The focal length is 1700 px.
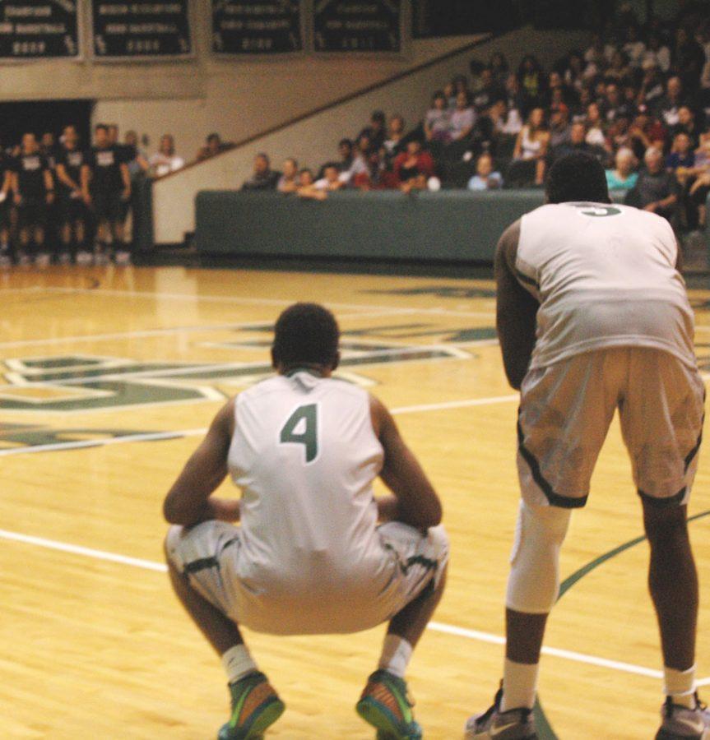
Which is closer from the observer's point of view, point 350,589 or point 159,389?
point 350,589

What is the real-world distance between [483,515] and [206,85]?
19.9 m

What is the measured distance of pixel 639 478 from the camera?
3.74 m

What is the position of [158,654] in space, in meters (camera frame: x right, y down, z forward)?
(-0.55, 0.79, 4.73)

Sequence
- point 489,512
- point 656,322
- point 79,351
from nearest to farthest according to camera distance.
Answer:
point 656,322, point 489,512, point 79,351

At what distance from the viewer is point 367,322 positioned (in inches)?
573

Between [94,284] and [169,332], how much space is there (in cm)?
549

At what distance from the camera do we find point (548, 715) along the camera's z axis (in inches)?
161

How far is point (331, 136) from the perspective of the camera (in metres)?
25.7

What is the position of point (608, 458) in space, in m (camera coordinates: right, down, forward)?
(1.20, 0.42, 8.05)

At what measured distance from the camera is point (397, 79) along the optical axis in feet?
85.5

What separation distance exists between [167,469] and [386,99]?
738 inches

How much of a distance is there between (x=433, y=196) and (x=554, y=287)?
1618 cm

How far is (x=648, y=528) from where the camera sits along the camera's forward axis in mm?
3783

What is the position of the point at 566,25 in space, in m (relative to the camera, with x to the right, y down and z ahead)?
(3.31, -5.39, 26.58)

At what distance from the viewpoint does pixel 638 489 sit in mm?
3762

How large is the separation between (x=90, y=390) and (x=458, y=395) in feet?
7.54

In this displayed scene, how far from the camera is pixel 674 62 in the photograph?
22516 millimetres

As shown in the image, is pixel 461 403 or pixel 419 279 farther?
pixel 419 279

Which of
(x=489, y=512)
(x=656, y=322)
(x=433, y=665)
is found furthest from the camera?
(x=489, y=512)

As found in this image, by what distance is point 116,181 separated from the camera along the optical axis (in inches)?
914

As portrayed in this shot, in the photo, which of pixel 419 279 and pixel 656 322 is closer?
pixel 656 322

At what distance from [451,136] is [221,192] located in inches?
129
